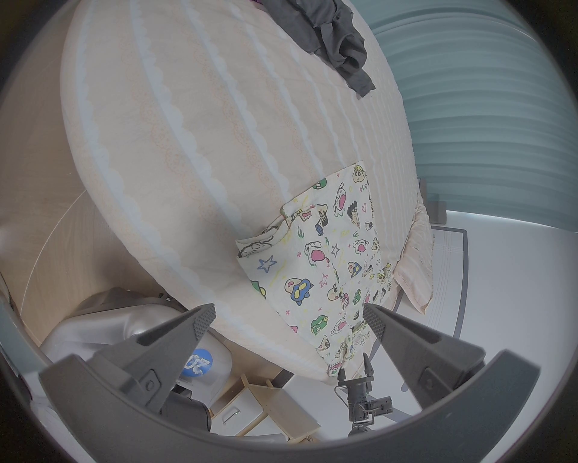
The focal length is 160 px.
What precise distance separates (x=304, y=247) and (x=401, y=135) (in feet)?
2.872

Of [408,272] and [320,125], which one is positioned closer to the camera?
[320,125]

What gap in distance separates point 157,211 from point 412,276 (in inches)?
37.87

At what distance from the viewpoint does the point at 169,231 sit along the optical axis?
12.3cm

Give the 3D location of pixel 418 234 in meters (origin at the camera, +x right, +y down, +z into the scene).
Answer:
(0.778, 0.015, 0.767)

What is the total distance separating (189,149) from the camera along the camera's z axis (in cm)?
12.3

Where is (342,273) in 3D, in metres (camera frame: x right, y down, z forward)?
(0.110, 0.087, 0.305)

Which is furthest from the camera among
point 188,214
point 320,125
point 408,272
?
point 408,272

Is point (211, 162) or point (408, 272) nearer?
point (211, 162)

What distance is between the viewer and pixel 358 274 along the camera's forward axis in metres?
0.354

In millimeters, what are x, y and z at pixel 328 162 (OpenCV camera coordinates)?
(68, -117, 248)

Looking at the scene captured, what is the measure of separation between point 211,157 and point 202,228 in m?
0.072

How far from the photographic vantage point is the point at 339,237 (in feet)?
0.950

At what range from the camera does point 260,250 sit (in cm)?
15.6

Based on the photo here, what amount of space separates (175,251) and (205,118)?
0.136 metres

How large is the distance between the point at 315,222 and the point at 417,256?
2.708 ft

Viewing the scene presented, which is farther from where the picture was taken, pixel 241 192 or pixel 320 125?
pixel 320 125

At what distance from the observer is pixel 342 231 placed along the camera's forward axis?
0.291 meters

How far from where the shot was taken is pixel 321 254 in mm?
243

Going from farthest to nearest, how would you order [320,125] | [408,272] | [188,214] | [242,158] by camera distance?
[408,272]
[320,125]
[242,158]
[188,214]

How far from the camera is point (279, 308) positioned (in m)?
0.205

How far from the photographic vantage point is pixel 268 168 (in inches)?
7.12

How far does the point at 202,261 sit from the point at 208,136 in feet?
0.417
